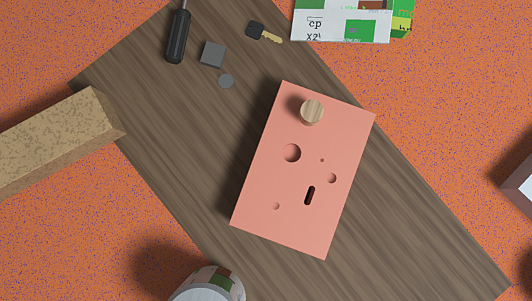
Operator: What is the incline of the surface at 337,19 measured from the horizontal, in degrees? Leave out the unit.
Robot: 17
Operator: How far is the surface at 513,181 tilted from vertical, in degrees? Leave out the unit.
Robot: 0
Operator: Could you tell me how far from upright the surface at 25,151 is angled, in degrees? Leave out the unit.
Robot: 90
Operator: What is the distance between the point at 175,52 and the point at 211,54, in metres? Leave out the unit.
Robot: 0.040
